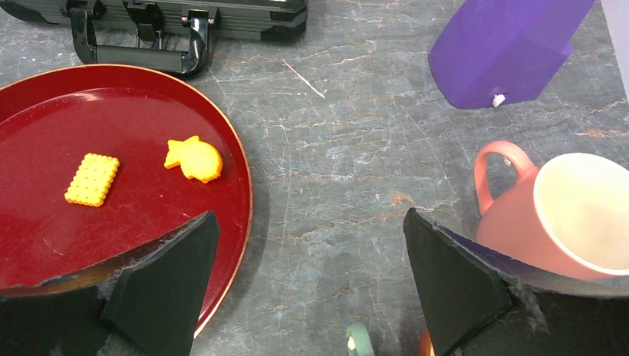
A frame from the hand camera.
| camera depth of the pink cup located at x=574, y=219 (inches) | 10 |
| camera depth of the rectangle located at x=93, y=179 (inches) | 12 |
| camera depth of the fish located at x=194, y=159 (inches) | 12 |
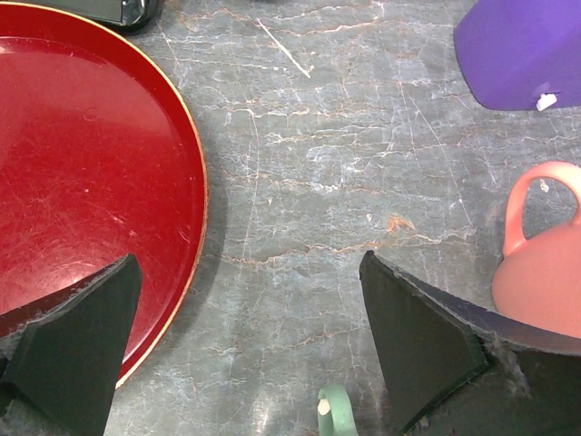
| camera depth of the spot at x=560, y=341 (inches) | 3 |
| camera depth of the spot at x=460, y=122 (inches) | 13 |
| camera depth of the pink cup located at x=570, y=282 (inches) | 8 |
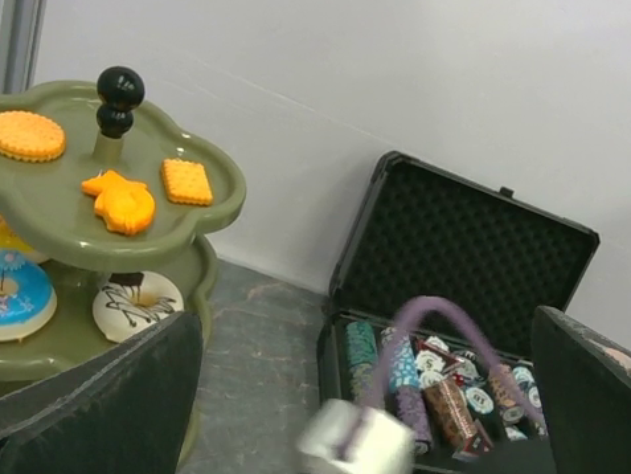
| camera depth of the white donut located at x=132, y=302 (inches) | 18 |
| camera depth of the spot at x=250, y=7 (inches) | 26 |
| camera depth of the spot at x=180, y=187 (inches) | 17 |
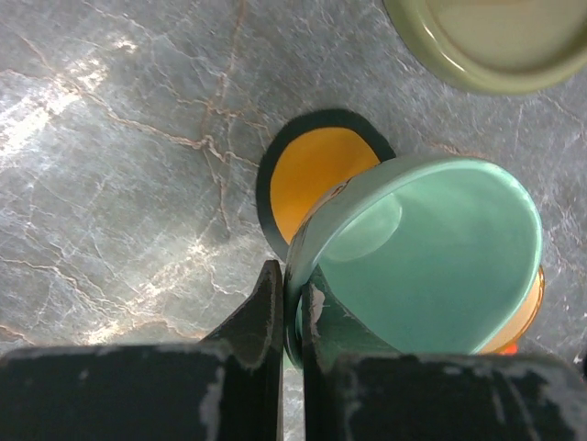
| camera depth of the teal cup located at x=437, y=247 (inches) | 7 |
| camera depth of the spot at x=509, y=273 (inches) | 6 |
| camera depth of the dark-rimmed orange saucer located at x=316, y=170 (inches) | 8 |
